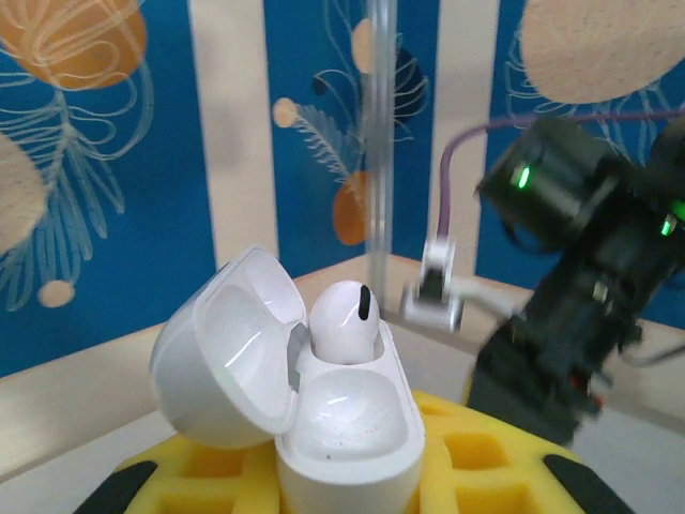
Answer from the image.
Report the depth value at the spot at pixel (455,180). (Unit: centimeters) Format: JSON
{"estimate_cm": 81.9}
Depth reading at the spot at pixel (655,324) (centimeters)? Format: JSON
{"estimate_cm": 63.4}
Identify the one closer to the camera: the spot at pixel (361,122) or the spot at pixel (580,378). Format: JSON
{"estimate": "spot at pixel (580,378)"}
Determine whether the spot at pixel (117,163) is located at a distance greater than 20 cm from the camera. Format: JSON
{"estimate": true}
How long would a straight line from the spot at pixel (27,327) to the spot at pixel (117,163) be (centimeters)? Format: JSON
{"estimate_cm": 23.4}
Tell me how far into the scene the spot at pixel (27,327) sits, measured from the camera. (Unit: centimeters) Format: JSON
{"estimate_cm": 51.8}
